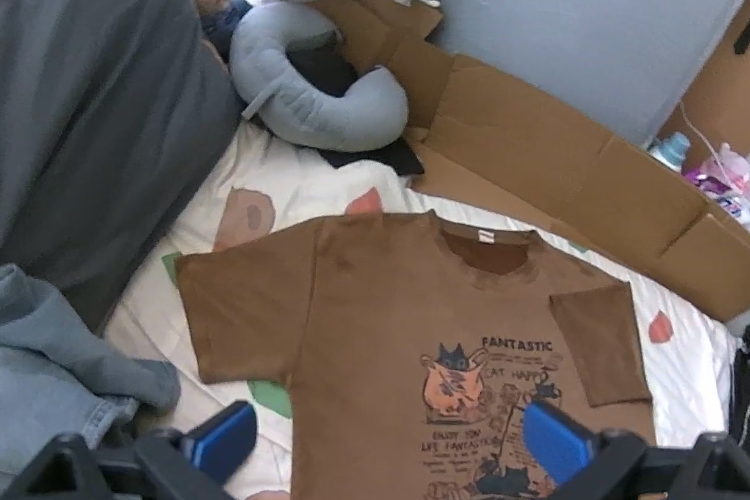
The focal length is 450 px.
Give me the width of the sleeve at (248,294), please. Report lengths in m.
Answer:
0.158 meters
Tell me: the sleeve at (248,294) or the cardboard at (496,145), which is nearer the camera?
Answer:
the sleeve
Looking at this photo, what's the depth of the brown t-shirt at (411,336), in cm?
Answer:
58.0 centimeters
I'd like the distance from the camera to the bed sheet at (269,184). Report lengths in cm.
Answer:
59.2 centimeters
